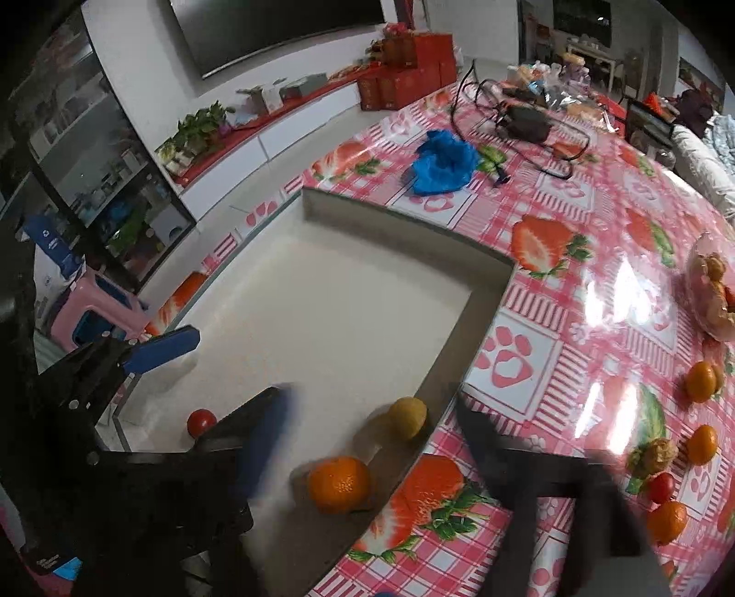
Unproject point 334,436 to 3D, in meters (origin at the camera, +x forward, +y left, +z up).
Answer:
(0.166, 0.023, -0.078)

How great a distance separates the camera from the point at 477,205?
25.5 centimetres

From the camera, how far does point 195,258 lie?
1.15 m

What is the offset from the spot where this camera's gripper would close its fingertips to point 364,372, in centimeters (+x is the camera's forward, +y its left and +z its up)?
(5.7, 0.6, -0.2)

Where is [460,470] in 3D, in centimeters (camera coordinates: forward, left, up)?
(14.5, -5.4, -9.4)

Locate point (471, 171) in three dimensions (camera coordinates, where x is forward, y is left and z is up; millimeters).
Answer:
(261, -107, 151)

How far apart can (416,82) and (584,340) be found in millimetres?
2355

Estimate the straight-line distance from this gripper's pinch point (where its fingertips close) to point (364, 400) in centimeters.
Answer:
5.1

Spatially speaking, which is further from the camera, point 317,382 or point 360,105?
point 360,105

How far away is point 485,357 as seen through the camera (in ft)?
0.59

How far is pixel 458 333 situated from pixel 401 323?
0.04 meters

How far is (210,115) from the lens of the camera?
3.517 feet

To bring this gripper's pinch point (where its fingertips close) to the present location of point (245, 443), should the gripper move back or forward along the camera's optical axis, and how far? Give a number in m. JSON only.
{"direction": "back", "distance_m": 0.032}

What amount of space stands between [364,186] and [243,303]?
182 millimetres

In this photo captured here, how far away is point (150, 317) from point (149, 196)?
0.57 meters

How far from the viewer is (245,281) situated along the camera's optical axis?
0.800 ft

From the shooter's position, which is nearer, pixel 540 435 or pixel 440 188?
pixel 540 435

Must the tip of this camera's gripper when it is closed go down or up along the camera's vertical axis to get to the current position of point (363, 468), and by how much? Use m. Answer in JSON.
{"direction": "down", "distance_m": 0.045}

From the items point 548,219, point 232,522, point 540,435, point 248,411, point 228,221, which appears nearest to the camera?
point 232,522

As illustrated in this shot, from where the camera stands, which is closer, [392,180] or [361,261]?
[361,261]

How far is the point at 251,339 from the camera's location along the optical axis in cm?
21.3

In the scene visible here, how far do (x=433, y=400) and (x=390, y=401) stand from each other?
2.7 cm

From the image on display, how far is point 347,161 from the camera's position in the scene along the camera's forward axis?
0.31 metres

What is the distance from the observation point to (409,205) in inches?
10.59

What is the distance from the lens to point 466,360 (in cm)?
17.7

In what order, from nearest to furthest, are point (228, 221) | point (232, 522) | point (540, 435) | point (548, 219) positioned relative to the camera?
point (232, 522) → point (540, 435) → point (548, 219) → point (228, 221)

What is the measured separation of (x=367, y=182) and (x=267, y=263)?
0.15 m
